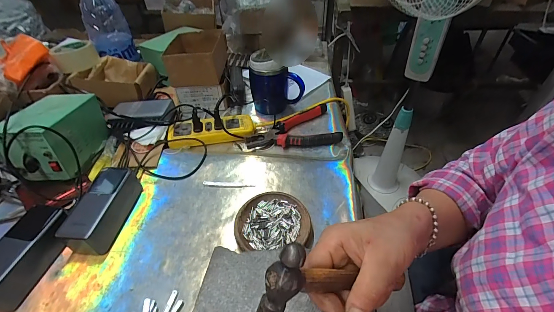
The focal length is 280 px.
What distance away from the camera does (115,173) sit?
0.452 m

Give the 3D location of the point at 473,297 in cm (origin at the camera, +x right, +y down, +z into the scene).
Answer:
(17.5, 12.6, 24.7)

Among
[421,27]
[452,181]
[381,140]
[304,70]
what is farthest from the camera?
[381,140]

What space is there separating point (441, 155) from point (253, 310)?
3.967ft

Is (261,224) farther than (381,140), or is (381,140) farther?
(381,140)

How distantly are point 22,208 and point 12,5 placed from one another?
703mm

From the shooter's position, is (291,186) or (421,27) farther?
(421,27)

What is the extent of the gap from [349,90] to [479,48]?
4.167ft

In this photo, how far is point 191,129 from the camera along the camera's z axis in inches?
22.43

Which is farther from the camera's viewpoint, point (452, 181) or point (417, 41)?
point (417, 41)

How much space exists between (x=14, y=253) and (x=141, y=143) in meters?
0.254

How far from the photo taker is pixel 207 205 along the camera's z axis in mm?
462

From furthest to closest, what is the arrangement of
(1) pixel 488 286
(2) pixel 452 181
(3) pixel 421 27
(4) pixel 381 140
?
(4) pixel 381 140 > (3) pixel 421 27 > (2) pixel 452 181 > (1) pixel 488 286

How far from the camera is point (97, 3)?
647 mm

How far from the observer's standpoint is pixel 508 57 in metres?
1.491

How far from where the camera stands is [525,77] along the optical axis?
4.961ft

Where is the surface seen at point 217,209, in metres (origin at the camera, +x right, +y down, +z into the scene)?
(-0.098, 0.088, 0.455)

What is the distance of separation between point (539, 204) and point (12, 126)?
2.159 ft

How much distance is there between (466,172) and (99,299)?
50.2 cm

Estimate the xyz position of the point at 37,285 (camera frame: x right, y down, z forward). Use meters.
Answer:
(-0.325, 0.176, 0.377)

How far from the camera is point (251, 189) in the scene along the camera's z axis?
0.479 m

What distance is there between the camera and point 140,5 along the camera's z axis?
6.230ft

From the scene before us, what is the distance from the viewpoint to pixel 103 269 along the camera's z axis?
38.9 centimetres
